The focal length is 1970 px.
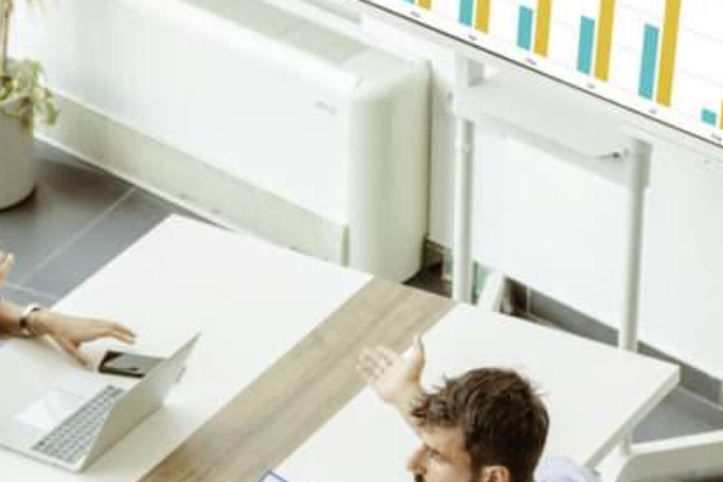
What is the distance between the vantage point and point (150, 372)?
3.75 meters

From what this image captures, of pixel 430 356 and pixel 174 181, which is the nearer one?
pixel 430 356

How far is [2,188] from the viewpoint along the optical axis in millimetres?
6107

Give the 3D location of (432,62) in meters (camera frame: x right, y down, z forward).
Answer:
(0.20, -0.51, 5.62)

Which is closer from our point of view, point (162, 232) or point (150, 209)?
point (162, 232)

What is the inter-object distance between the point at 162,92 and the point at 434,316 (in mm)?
2109

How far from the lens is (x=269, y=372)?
401 cm

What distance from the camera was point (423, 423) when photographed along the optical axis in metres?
3.30

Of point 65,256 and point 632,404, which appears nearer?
point 632,404

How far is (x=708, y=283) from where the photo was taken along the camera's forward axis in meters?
5.20

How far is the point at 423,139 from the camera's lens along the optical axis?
5724mm

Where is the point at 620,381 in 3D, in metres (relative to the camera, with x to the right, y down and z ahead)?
(0.52, 0.28, 3.99)

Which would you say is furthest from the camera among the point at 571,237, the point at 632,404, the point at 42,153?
the point at 42,153

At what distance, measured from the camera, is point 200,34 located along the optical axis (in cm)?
581

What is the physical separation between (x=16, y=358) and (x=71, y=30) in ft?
8.01

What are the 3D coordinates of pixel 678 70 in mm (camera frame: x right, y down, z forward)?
(699, -376, 4384)

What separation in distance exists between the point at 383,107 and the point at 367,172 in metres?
0.20

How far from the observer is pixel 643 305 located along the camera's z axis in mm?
5415

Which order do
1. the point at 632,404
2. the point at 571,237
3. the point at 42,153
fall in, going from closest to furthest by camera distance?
the point at 632,404 < the point at 571,237 < the point at 42,153

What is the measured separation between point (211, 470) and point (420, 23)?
61.9 inches

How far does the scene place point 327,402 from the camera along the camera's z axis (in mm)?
3928

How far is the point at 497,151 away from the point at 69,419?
6.98 feet

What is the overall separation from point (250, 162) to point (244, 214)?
0.64ft
